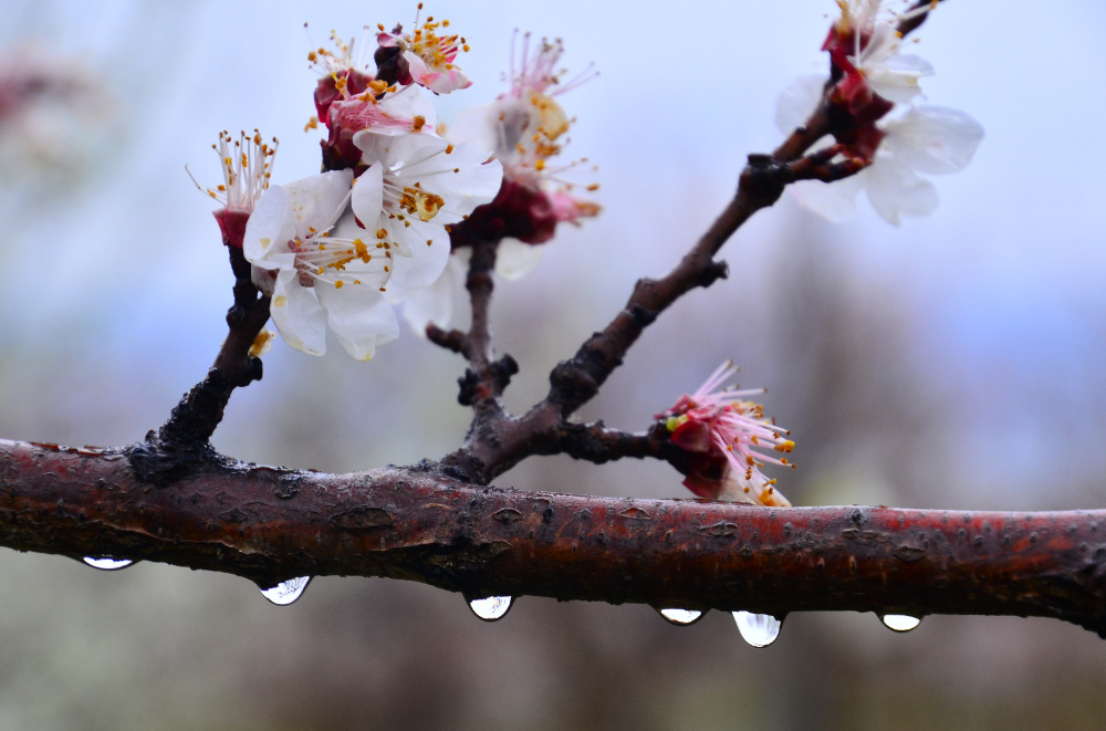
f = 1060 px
**Question:** is the flower cluster at x=356, y=198 thinner than 80 millimeters across
Reply YES or NO.
**Answer:** YES

**Question:** Set the gripper width for the pink blossom at x=728, y=442: how wide is it?
**Answer:** Roughly 17 millimeters

**Question:** Give me the longest visible dimension of the white blossom at x=891, y=158.
**Answer:** Roughly 27 millimeters

**Question:** What's the distance from my viewpoint to the white blossom at x=891, y=158?
**Answer:** Roughly 147 millimeters

